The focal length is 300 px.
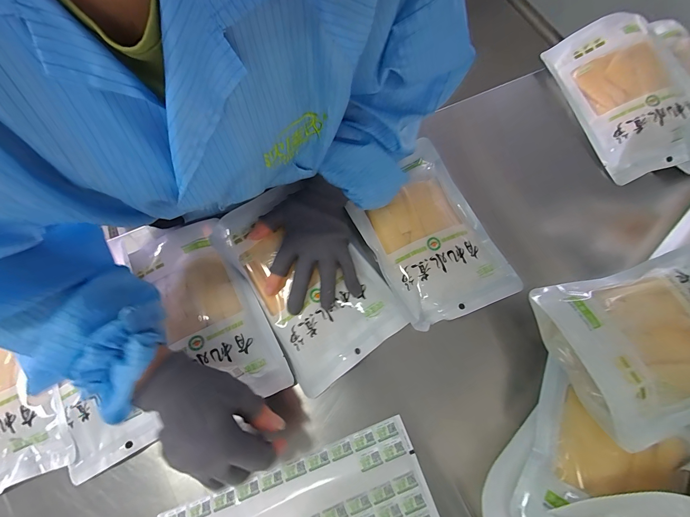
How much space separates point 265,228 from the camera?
38.5cm

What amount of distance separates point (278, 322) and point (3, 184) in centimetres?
26.1

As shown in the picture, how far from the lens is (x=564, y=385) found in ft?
1.019

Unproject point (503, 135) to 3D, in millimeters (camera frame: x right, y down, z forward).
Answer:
(364, -283, 693)

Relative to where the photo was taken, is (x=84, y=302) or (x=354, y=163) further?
(x=354, y=163)

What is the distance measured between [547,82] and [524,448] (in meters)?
0.565

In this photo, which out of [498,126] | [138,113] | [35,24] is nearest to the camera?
[35,24]

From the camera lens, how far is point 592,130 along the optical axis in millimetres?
459

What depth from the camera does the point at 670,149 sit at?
427mm

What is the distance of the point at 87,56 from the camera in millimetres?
153

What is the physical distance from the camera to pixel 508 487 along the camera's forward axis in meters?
0.298

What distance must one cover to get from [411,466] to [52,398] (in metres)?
0.431

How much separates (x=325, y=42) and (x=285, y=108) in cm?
5.7

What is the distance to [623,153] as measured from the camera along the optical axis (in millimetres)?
442

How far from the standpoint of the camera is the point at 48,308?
25.1cm

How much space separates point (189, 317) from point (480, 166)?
76.4 cm

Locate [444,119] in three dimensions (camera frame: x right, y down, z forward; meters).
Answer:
(0.285, -0.397, 0.862)

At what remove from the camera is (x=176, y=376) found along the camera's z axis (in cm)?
26.7

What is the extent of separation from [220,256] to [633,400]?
18.68 inches

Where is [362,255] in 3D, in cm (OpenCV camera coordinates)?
(2.4, -0.4, 40.6)

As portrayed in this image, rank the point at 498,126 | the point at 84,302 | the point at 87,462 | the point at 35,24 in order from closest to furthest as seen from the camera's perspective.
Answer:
the point at 35,24 → the point at 84,302 → the point at 87,462 → the point at 498,126

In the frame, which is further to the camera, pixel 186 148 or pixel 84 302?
pixel 84 302

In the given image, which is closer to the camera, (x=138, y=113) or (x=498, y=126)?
(x=138, y=113)
